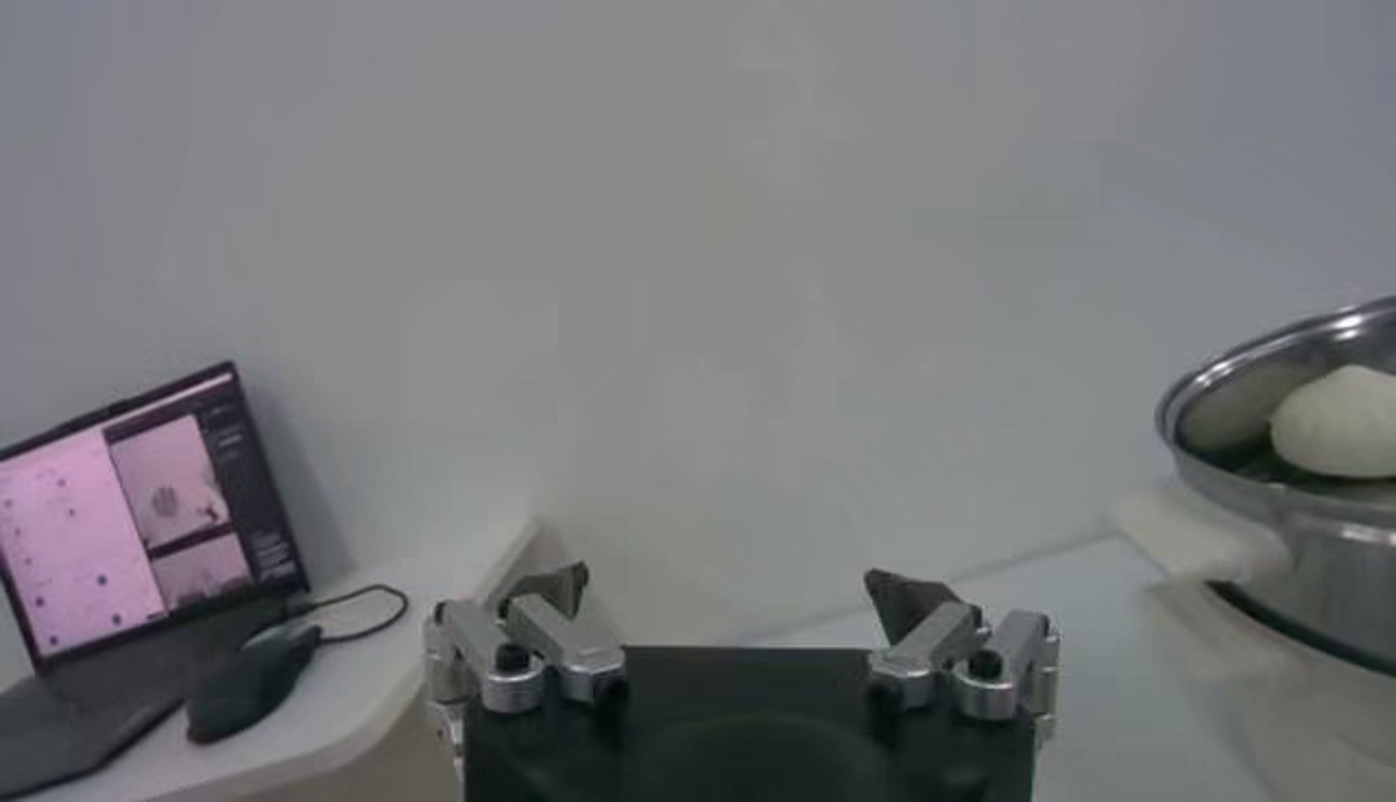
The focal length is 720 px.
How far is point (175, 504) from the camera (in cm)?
74.9
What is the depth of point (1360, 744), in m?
0.312
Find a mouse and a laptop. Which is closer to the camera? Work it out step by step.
Mouse: at (251, 683), depth: about 49.8 cm
Laptop: at (142, 526), depth: about 75.6 cm
Compare the depths: 49.8 < 75.6
Closer to the camera: mouse
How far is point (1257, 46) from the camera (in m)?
0.597
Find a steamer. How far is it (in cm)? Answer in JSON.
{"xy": [1336, 559], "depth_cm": 28.2}
